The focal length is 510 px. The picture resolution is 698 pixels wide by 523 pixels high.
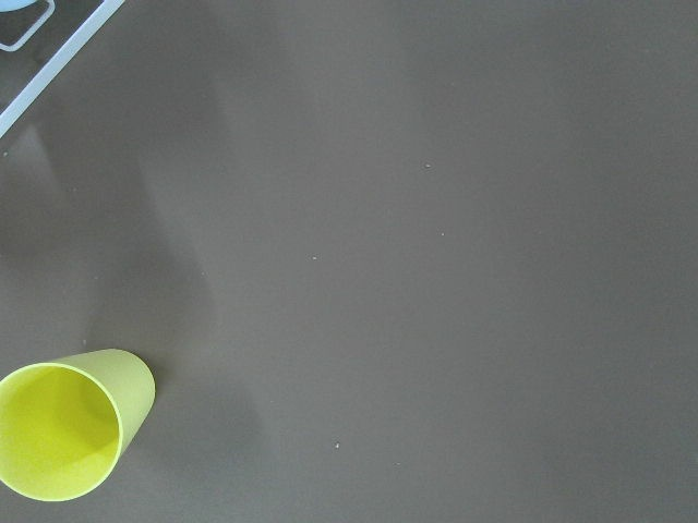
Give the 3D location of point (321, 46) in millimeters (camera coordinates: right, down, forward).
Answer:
(-19, -149, 345)

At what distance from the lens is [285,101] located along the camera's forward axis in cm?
34.6

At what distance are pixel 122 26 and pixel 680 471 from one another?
1.654 ft

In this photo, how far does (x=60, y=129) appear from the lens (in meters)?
0.342

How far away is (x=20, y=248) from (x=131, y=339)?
0.317 ft

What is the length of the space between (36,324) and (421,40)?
1.074 feet

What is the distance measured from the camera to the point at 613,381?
36.5cm

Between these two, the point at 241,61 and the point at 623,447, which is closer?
the point at 241,61

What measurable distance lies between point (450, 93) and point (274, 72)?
12.2 cm

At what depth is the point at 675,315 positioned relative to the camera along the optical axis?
0.364 metres

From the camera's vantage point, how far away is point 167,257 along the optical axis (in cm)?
34.8

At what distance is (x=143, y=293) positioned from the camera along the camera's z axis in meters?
0.349

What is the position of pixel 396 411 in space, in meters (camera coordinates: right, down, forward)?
(0.033, 0.104, 0.360)

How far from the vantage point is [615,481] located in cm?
36.8

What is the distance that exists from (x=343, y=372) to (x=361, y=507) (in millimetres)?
99

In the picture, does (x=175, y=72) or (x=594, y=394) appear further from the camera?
(x=594, y=394)

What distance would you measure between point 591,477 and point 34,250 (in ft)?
1.393

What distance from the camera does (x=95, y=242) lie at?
0.346 m

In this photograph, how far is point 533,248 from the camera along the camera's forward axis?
0.358m

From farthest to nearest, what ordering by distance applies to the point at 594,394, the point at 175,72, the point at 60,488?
the point at 594,394, the point at 175,72, the point at 60,488

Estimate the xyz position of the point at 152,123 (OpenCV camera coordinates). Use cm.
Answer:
(-13.4, -9.6, 34.4)

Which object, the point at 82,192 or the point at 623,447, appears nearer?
the point at 82,192

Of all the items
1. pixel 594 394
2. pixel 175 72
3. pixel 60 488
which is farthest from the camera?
pixel 594 394
